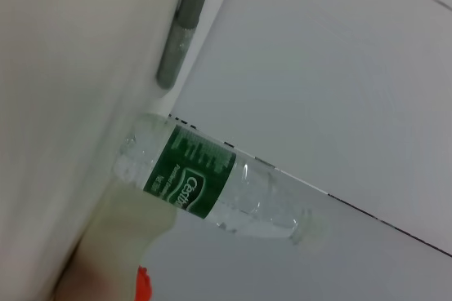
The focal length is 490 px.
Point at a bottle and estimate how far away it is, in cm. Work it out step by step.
Pixel: (166, 158)
Edges: (126, 139), (306, 226)
Size in pixels = √((306 - 126)² + (226 - 139)²) = 200 px
Actual size ≈ 15.7 cm
Distance from the camera = focal length · actual size / size in pixels = 490 · 15.7 / 200 = 38.5 cm
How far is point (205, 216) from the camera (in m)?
0.384
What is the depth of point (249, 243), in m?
0.786
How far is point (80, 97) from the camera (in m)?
0.173
